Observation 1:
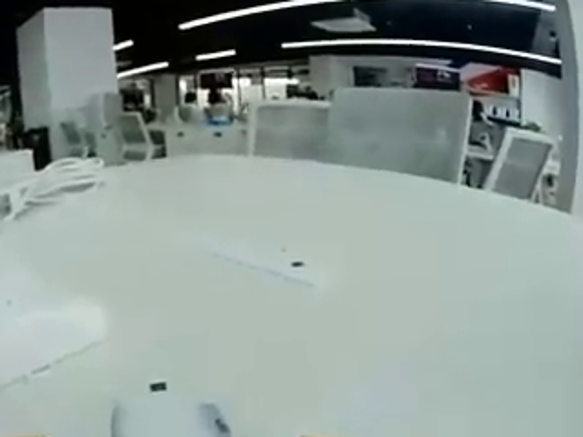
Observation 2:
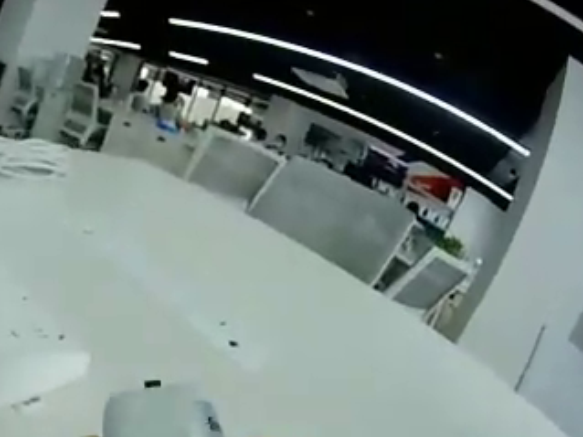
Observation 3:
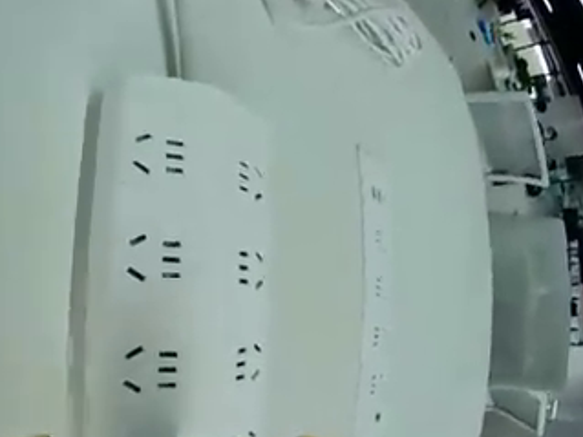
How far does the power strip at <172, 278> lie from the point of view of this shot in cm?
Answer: 15cm.
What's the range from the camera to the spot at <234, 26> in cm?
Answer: 26cm.
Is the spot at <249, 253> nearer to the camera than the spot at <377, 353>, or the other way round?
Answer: The spot at <249, 253>.
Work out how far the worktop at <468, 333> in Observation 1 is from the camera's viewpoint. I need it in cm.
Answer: 23cm.
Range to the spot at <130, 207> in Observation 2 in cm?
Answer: 59cm.
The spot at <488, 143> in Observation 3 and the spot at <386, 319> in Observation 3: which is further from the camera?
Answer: The spot at <488, 143> in Observation 3.
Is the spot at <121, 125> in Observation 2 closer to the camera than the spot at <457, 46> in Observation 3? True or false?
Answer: False.
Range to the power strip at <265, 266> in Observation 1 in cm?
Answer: 31cm.
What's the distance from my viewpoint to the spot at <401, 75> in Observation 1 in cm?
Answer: 458cm.
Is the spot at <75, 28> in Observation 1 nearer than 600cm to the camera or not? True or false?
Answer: True.
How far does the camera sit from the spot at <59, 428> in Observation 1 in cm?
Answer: 13cm.
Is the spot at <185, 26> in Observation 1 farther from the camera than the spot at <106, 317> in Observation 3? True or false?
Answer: True.
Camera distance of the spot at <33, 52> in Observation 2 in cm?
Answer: 363cm.
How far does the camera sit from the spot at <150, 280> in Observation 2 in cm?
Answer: 38cm.
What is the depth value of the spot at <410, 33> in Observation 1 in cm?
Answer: 446cm.
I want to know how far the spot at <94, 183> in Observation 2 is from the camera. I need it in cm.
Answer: 62cm.
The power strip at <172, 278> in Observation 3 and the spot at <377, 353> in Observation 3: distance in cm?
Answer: 24cm.
